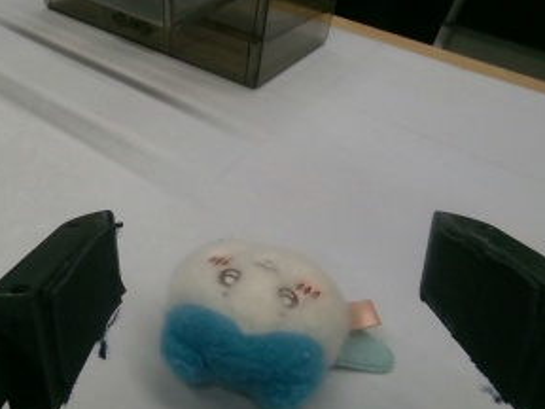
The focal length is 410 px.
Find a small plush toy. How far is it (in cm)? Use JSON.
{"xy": [262, 320], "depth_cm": 13.5}
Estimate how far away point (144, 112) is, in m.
0.271
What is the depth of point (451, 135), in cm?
29.2
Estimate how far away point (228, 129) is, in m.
0.266
